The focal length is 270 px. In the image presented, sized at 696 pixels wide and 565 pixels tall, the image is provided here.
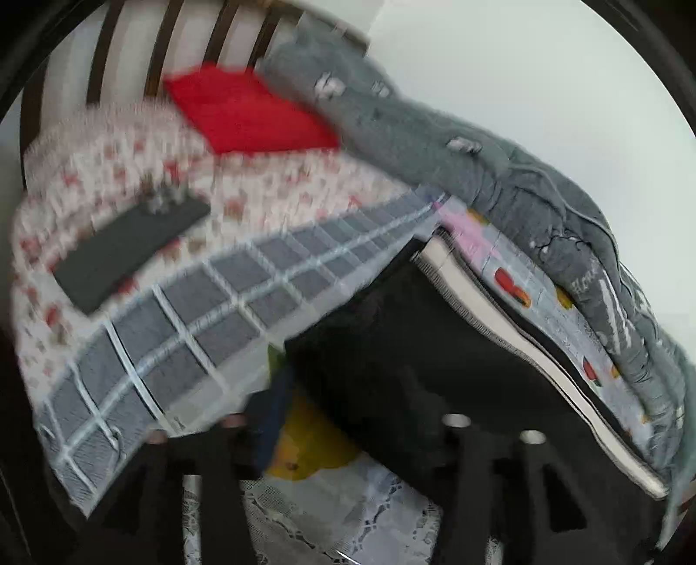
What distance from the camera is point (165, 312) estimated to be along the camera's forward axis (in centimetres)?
13.3

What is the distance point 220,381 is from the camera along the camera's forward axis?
4.84 inches

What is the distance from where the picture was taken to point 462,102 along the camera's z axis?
59.7cm

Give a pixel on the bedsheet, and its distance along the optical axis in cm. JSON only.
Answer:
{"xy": [227, 296], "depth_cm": 15.6}

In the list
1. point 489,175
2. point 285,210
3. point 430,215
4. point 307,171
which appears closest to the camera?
point 285,210

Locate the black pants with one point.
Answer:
[418, 347]

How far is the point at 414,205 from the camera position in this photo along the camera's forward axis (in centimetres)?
39.4

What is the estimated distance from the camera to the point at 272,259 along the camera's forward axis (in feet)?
0.638

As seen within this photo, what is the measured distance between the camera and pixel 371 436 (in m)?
0.119

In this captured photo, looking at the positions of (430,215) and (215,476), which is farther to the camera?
(430,215)

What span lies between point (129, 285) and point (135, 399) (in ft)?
0.253

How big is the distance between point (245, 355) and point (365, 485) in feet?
0.306

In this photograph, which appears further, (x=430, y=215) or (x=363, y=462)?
(x=430, y=215)

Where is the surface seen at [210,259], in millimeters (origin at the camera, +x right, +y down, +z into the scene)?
(-93, -30, 170)

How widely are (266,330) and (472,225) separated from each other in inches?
16.07

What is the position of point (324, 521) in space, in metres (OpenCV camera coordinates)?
(-0.009, 0.102, 0.093)

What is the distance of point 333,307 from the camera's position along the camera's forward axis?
0.614 ft

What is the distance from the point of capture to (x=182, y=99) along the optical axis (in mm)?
323

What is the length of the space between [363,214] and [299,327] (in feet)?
0.652
